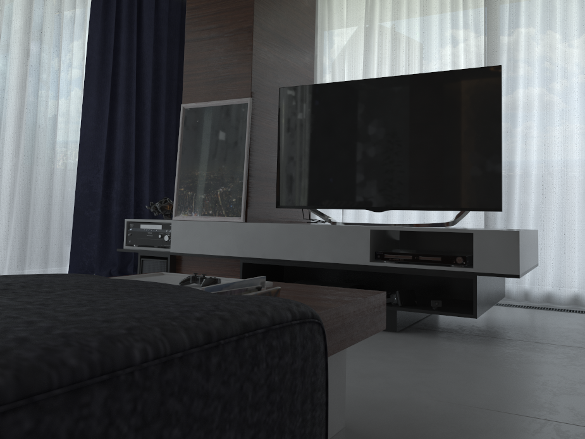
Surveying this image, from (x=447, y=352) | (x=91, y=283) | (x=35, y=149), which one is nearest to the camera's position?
(x=91, y=283)

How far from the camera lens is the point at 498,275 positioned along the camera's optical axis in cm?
244

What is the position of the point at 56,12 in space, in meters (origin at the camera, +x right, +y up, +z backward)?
(-1.69, 1.47, -3.89)

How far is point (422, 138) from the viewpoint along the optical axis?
280 cm

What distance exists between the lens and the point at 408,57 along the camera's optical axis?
166 inches

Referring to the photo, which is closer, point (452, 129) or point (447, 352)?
point (447, 352)

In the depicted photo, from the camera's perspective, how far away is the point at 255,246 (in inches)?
119

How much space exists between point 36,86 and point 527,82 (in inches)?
133

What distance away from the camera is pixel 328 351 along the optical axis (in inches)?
47.6

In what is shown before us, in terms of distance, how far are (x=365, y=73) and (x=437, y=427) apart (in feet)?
10.9

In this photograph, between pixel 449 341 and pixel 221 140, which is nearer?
pixel 449 341

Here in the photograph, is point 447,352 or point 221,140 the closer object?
point 447,352

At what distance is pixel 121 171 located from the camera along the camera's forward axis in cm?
452

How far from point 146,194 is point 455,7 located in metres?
2.87

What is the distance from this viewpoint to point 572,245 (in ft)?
12.1

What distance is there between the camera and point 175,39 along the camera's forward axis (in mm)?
5004

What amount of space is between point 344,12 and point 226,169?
6.91 ft

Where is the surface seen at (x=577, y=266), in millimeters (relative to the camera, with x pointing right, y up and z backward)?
(1870, -307, -3690)

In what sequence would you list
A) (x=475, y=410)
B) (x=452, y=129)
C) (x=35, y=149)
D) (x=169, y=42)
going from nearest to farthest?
(x=475, y=410), (x=452, y=129), (x=35, y=149), (x=169, y=42)

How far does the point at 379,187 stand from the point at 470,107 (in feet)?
1.98

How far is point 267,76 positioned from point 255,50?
18cm

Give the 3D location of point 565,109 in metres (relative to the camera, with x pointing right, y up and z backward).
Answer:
(1.82, 0.74, -3.68)

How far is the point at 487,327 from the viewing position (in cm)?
290
